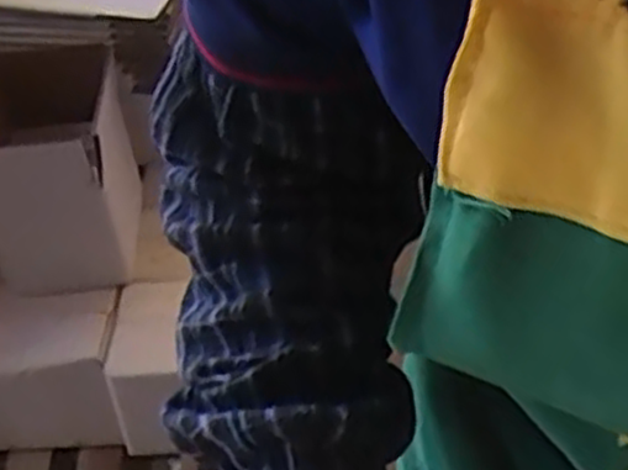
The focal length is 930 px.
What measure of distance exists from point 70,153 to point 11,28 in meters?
0.239

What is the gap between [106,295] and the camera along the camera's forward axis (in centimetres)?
124.7

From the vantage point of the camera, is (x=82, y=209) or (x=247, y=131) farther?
(x=82, y=209)

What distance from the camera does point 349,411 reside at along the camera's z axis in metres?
0.340

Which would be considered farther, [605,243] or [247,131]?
[247,131]

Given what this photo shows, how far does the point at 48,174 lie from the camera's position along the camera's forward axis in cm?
115.9

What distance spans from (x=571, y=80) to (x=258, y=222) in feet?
0.616

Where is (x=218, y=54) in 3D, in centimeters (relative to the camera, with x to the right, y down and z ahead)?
(-3.4, -6.4, 33.5)

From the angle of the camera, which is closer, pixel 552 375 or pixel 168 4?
pixel 552 375

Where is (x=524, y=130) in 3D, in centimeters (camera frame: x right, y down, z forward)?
(4.6, -2.3, 20.6)

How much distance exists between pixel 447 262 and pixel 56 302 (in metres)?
1.059

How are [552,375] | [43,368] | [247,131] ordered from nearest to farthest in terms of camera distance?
[552,375], [247,131], [43,368]

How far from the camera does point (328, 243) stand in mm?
373

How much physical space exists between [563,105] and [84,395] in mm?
1094

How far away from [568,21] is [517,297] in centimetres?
6.7

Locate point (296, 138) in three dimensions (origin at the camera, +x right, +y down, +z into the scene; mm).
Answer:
(-6, -36, 352)

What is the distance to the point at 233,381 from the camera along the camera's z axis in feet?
1.147

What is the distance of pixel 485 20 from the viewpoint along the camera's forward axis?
20.1 cm

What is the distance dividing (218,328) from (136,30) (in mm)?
970

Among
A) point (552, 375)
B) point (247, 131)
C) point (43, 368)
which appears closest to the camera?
point (552, 375)

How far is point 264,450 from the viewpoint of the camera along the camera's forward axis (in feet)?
1.105

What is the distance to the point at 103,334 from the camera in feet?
3.963

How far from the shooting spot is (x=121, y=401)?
121.9 centimetres
